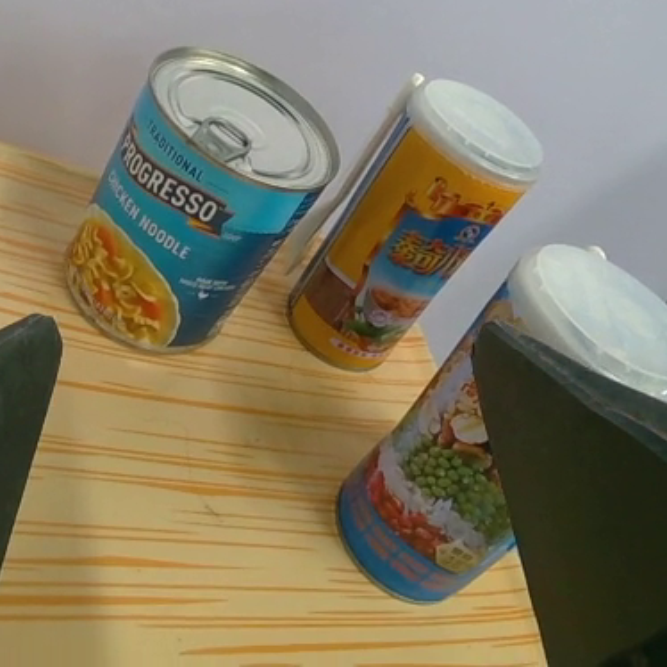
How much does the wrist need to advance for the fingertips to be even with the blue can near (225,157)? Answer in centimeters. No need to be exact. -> The forward offset of the blue can near (225,157) from the gripper's fingertips along the gripper's axis is 11 cm.
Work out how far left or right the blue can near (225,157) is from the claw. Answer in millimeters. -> Centering the tool tip on the blue can near (225,157) calls for a sideways translation of 15 mm left.
